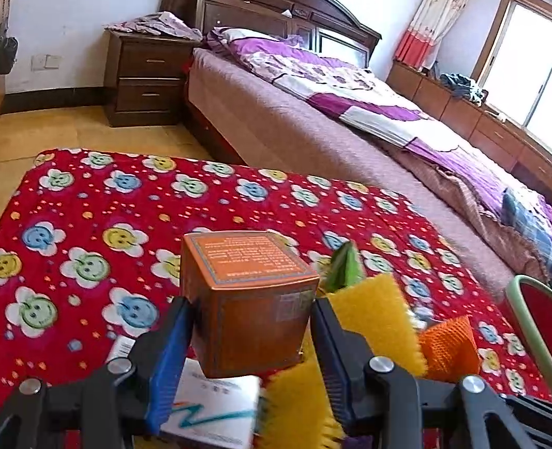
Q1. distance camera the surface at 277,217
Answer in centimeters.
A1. It's 34.8 centimetres away.

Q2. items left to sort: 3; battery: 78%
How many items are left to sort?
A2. There are 3 items left to sort.

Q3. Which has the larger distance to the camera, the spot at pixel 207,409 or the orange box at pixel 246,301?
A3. It's the spot at pixel 207,409.

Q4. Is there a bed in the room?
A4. Yes, there is a bed in the background.

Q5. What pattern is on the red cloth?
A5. Floral

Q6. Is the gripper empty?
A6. No, the gripper is holding an orange-brown box.

